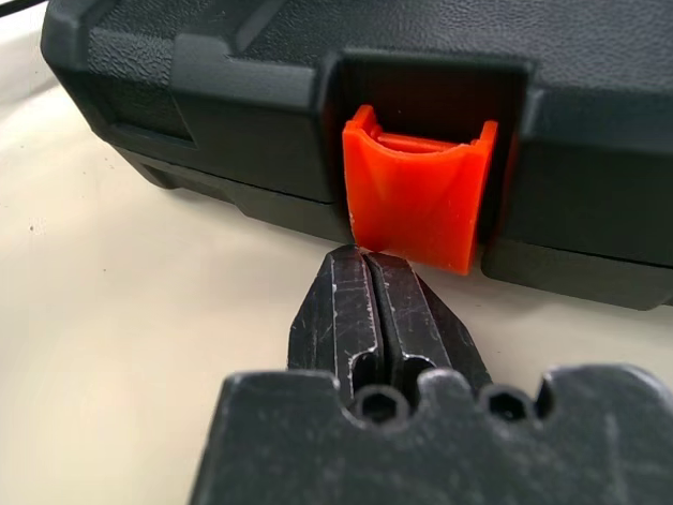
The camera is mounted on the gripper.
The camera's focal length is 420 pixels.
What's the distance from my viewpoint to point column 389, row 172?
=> Looks like 7 cm.
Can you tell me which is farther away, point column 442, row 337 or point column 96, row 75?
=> I think point column 96, row 75.
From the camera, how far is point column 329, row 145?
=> I'd estimate 8 cm.
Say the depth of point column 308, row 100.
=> 8 cm from the camera.
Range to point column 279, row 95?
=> I'd estimate 8 cm.
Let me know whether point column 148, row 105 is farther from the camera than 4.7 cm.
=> Yes.
